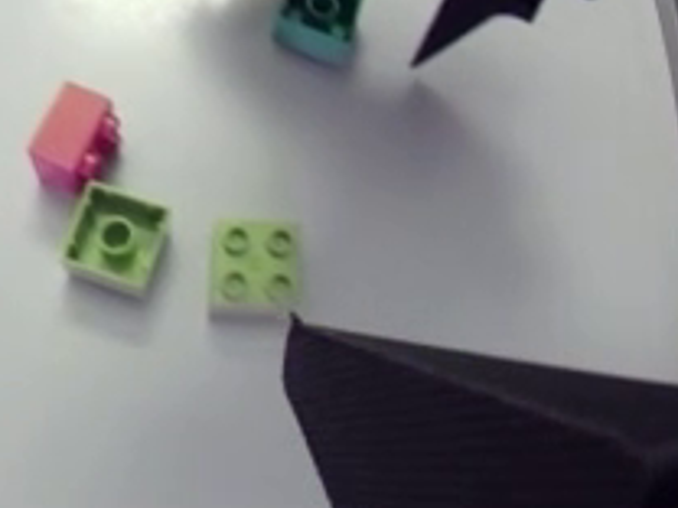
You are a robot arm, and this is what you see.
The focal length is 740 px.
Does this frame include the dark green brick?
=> yep
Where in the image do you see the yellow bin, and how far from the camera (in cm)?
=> no yellow bin in view
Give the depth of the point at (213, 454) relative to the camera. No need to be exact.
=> about 26 centimetres
